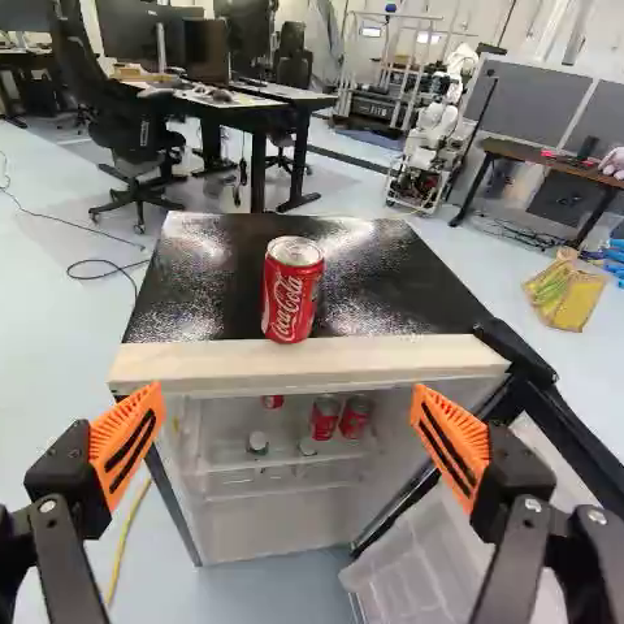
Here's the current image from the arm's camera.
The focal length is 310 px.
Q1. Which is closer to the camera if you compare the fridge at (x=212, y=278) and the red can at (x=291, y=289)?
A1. the red can

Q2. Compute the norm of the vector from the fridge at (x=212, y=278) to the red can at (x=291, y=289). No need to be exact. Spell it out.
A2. seventeen centimetres

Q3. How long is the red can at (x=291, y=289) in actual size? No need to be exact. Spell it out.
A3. eleven centimetres

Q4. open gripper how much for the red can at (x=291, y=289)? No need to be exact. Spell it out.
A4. five centimetres

